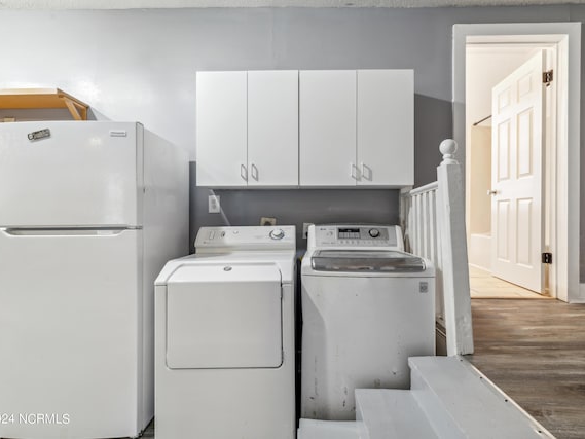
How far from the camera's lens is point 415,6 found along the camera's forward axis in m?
2.34

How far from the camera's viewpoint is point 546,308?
2.23 meters

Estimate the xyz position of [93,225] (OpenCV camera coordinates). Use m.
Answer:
(-0.94, 0.03, 1.62)

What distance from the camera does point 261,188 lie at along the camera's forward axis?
2.32m

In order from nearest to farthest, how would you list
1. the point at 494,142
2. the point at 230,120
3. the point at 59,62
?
1. the point at 230,120
2. the point at 59,62
3. the point at 494,142

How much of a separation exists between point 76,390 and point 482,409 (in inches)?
67.2

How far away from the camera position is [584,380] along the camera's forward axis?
1218 millimetres

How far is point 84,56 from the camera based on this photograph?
2.46m

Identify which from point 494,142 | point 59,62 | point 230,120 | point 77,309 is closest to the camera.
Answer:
point 77,309

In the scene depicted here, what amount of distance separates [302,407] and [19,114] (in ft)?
8.96

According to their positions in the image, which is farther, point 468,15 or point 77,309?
point 468,15

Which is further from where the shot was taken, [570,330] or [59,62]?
[59,62]

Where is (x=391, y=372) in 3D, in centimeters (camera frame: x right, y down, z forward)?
(46, 72, 155)

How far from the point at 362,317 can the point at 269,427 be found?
65cm

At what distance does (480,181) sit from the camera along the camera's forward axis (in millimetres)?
4663

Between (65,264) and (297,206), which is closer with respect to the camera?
(65,264)

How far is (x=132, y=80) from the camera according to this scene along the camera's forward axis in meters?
2.46

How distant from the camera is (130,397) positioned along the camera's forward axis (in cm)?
160

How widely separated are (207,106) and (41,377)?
1.63 m

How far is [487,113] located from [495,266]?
2242 millimetres

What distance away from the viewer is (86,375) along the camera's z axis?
5.23ft

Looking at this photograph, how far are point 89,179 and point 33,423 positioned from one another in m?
1.15

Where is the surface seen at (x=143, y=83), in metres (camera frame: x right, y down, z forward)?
(-1.06, -0.97, 2.45)
